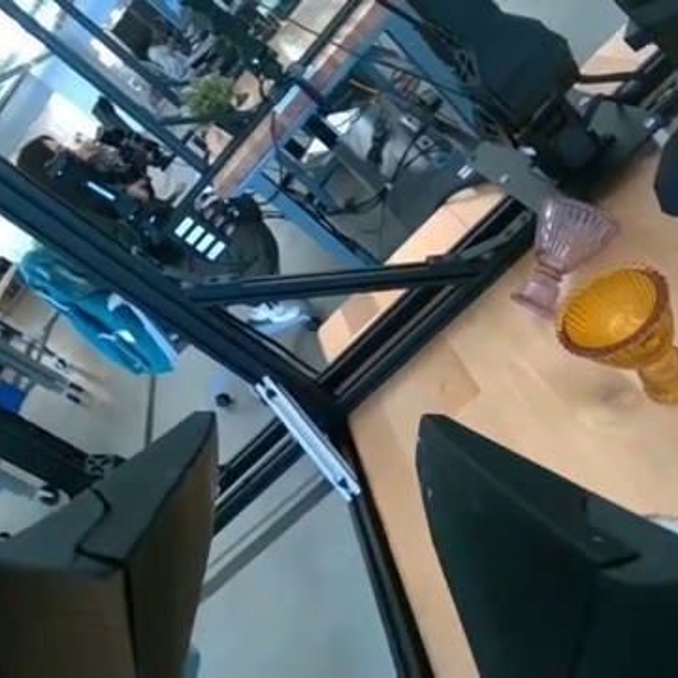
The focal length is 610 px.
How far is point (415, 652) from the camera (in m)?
0.455
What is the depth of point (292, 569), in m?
1.828
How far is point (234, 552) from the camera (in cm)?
211.7
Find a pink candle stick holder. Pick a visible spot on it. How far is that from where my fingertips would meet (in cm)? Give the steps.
Where the fingertips would meet: pixel (326, 440), depth ≈ 10.9 cm
Pink candle stick holder: pixel (577, 228), depth ≈ 50.8 cm
Ahead = object depth − fingertip depth = 50.8 − 10.9 = 39.9 cm
Right of the fingertips ≈ 24.8 cm
Down from the fingertips ≈ -10.8 cm
Straight-line distance = √(ahead² + right² + down²) = √(39.9² + 24.8² + (-10.8)²) = 48.2 cm
